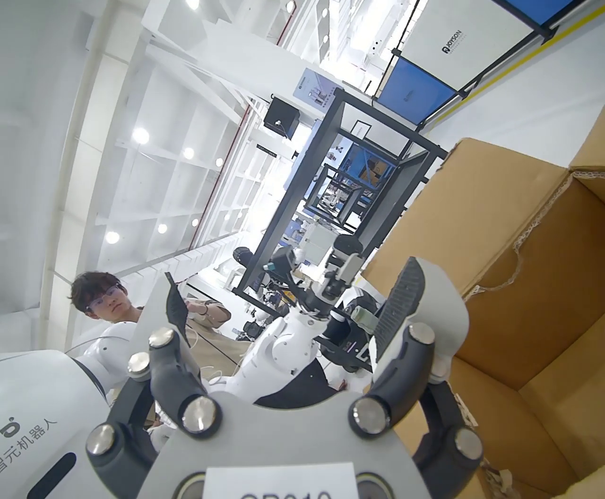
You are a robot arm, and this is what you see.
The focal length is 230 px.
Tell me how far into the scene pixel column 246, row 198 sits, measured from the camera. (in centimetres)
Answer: 570.1 centimetres.
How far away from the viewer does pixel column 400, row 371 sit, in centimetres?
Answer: 6.4 centimetres.
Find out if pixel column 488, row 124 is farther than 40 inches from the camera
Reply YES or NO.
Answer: YES.
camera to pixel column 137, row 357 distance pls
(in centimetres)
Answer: 7.8 centimetres.
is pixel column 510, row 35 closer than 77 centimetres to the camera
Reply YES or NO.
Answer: NO.
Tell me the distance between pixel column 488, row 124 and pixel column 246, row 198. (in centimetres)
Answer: 485.0 centimetres.
